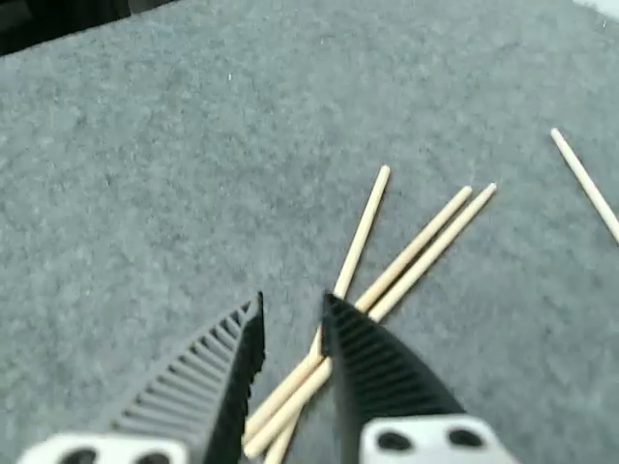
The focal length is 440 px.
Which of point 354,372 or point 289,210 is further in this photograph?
point 289,210

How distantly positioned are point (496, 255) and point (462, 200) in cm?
3.8

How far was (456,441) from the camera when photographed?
75 millimetres

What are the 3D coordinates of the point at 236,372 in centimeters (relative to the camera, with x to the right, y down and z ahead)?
(-1.6, 3.0, 9.6)

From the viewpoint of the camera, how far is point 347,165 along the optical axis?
0.853 feet

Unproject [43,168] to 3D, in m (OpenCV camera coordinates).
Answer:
(-0.158, -0.040, 0.261)

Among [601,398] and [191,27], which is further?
[191,27]

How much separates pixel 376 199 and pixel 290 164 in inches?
2.21

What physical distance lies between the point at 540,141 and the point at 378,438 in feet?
0.867

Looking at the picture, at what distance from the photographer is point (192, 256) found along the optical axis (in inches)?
8.74

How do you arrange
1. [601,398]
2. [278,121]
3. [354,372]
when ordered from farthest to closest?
[278,121]
[601,398]
[354,372]

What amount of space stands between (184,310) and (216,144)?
110 mm

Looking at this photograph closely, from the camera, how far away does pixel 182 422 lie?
80 mm

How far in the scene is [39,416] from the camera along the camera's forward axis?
0.599ft

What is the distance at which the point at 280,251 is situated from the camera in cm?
22.3

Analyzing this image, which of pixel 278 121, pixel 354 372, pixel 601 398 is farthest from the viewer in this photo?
pixel 278 121

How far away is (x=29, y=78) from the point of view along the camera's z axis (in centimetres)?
30.9

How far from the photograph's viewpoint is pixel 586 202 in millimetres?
249

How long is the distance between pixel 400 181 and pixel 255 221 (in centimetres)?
8.8

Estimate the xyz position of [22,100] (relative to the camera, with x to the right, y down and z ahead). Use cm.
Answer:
(-19.4, -9.2, 29.7)

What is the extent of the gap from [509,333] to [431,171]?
0.339 ft

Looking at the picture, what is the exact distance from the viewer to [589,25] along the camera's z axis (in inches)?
13.89

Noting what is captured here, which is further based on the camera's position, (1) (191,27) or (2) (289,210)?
(1) (191,27)
